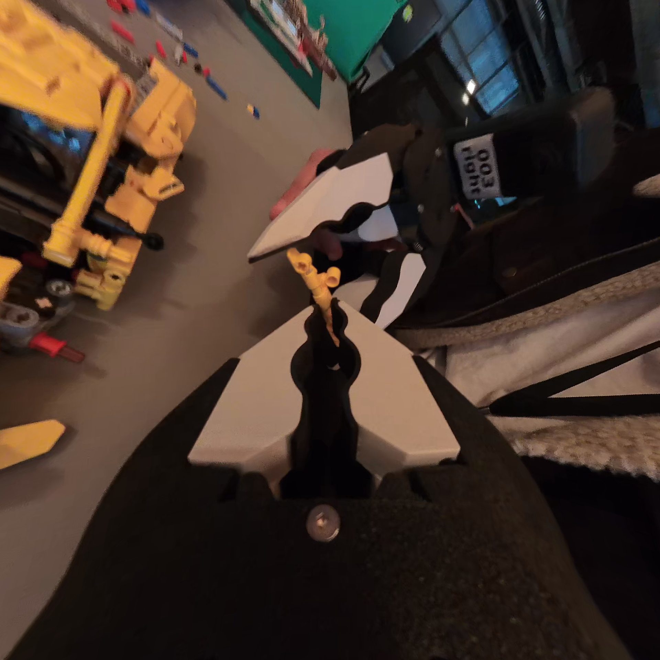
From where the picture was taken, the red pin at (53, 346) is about 10 cm away.
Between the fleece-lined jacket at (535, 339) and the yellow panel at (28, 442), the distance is 34 cm.
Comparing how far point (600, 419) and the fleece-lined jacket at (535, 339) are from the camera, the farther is the fleece-lined jacket at (535, 339).
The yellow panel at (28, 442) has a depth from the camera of 9 cm.
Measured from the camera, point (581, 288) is 23 cm away.
